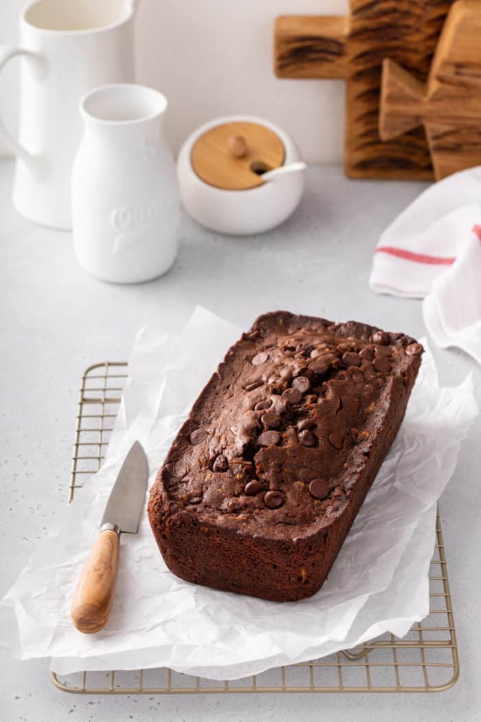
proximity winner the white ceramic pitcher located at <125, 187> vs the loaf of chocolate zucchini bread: The loaf of chocolate zucchini bread.
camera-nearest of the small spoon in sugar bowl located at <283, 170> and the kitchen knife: The kitchen knife.
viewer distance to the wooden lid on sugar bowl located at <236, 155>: 120.8 cm.
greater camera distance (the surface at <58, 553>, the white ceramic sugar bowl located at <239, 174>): The white ceramic sugar bowl located at <239, 174>.
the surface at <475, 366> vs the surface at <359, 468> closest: The surface at <359, 468>.
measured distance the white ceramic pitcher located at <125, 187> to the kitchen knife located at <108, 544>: 31.3 cm.
